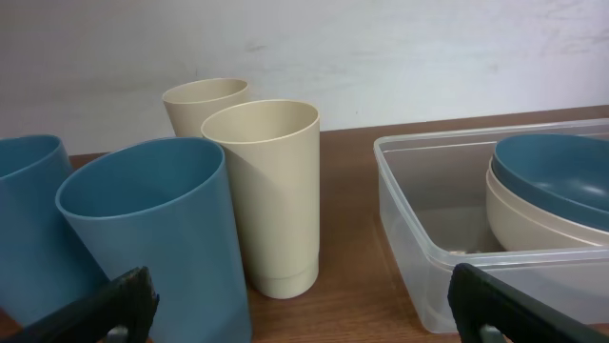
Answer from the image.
Left or right: where is the blue cup at 167,184 relative to the jaws?
A. left
B. right
-> A. left
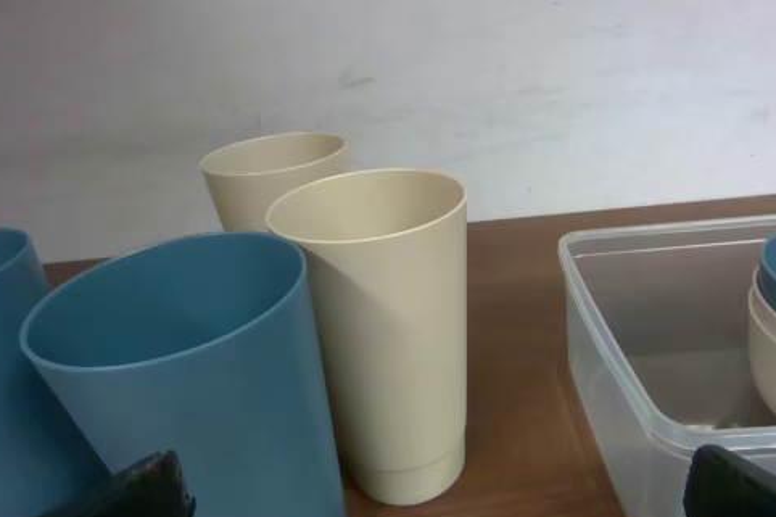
Left or right: where is the blue cup at 13,461 relative to the jaws?
A. left
B. right
-> A. left
